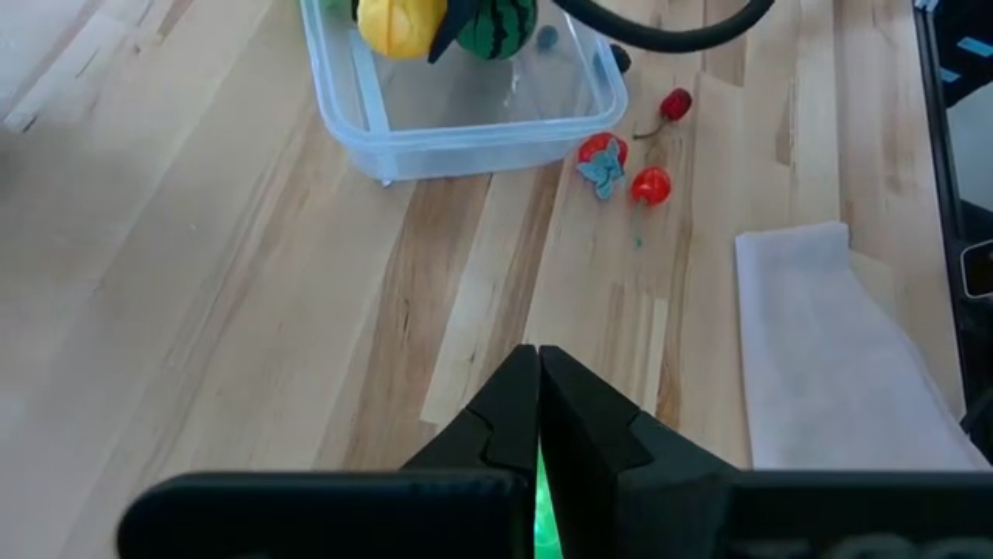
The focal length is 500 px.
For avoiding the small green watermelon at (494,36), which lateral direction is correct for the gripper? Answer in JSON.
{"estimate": "right"}
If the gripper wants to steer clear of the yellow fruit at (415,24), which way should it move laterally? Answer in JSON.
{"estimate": "right"}
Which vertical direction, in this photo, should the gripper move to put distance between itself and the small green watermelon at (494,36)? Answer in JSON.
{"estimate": "down"}
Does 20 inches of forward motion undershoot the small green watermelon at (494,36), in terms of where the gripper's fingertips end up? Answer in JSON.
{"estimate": false}
